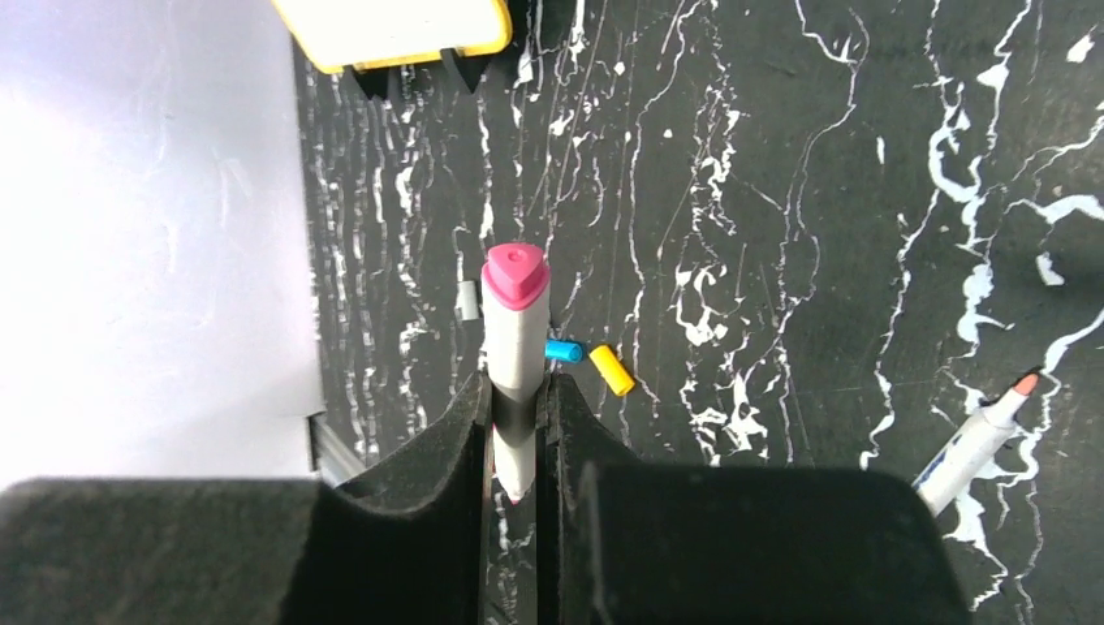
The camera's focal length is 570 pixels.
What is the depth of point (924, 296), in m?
0.21
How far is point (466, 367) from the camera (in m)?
0.47
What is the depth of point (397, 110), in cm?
48.6
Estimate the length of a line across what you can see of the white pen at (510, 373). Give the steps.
Real size ≈ 1.2 cm
Edge pixels: (488, 373), (543, 373)
Apparent size = 543 - 488 = 55 px
